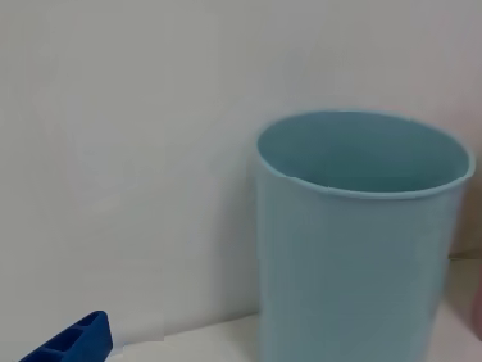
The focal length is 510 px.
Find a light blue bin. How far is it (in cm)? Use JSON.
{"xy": [358, 261], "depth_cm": 33.5}
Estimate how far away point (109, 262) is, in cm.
44.9
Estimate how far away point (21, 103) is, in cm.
36.8
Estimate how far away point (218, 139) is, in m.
0.440
